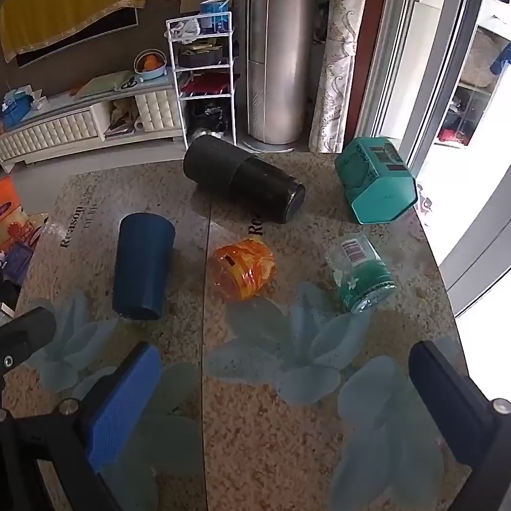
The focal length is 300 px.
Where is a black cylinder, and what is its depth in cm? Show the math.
Position in the image: (233, 173)
Endpoints: (232, 200), (255, 157)
Apparent span = √((255 − 232)² + (200 − 157)²) = 49 px
Real span ≈ 6.8 cm
Depth = focal length × real span ÷ apparent span = 300 × 6.8 ÷ 49 = 41.6 cm
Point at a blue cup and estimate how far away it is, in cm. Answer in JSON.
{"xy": [145, 245], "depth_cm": 31.8}
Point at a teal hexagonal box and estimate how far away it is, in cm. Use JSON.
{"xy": [380, 189], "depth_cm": 37.1}
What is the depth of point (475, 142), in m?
1.46
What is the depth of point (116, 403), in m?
0.07
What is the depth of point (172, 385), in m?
0.29
